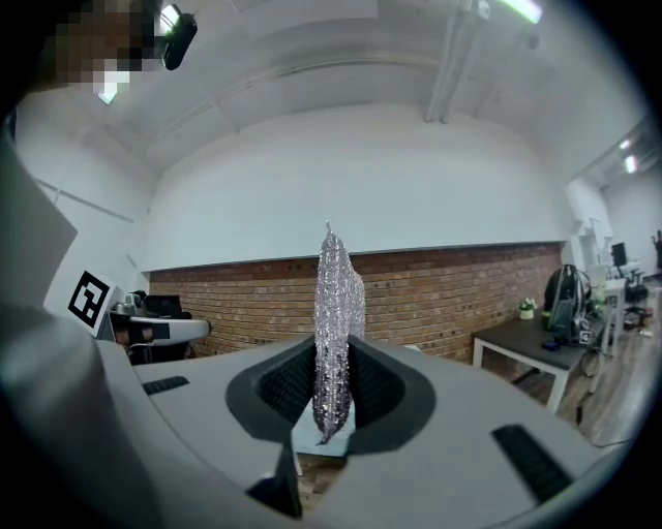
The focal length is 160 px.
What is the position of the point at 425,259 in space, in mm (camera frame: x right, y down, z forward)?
(683, -12, 1054)

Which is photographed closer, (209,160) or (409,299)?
(409,299)

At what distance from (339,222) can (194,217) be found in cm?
144.3

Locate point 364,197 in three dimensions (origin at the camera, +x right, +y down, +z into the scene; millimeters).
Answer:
(225, -445, 1042)

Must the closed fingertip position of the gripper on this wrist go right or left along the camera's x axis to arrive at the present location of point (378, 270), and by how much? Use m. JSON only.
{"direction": "right", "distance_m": 0.330}

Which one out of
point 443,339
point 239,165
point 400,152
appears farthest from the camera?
point 239,165

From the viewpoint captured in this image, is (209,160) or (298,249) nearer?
(298,249)

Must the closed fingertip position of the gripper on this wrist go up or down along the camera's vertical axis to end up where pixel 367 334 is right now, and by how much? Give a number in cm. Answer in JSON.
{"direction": "down", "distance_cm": 45.3}

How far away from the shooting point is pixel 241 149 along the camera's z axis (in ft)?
4.287

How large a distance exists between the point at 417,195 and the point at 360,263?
2.122ft

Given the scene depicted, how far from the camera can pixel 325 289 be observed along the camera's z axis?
0.103 metres

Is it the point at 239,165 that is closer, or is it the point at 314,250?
the point at 314,250

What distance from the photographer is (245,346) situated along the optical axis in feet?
3.631

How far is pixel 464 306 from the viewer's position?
3.128ft

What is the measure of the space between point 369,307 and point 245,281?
1.003m

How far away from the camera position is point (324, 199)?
3.528 ft

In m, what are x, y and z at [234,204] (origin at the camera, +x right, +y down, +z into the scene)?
(-0.846, -0.495, 1.182)

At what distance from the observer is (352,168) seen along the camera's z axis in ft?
3.597

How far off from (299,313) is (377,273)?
631 mm

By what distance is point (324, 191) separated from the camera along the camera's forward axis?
1.087 meters

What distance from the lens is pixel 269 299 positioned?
1.151m

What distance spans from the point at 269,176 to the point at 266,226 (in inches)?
18.67

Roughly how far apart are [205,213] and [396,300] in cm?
182.1

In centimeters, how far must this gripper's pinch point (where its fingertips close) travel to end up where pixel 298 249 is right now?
96.4

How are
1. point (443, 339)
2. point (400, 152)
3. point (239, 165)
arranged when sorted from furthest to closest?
point (239, 165), point (400, 152), point (443, 339)

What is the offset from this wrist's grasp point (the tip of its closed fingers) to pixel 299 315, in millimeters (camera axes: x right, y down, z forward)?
(-234, 344, 994)

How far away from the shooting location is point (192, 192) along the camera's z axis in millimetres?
1313
